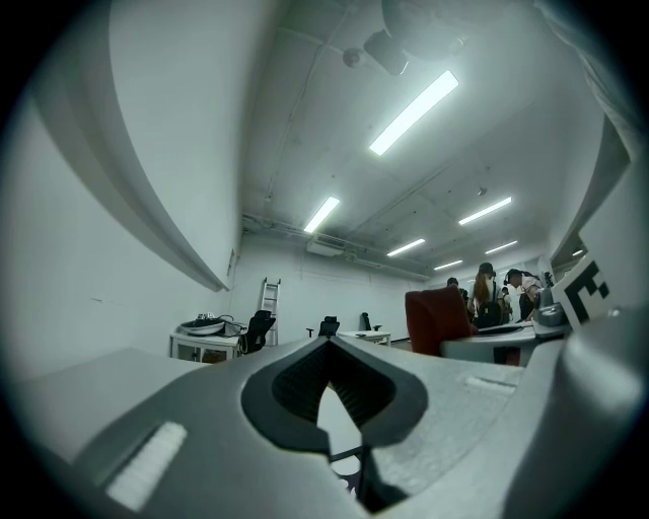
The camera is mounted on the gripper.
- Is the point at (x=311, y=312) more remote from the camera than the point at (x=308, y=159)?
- yes
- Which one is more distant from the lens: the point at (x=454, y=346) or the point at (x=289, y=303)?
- the point at (x=289, y=303)
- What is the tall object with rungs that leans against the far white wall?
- It is a ladder.
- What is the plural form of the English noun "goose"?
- The plural form of "goose" is "geese".
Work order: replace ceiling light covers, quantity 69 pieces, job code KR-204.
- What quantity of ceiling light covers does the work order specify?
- 69 pieces
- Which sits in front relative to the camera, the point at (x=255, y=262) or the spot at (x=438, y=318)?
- the spot at (x=438, y=318)
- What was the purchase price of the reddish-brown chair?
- The photo does not show what the chair cost, so its price cannot be determined.
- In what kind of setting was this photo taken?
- An indoor office or workshop space
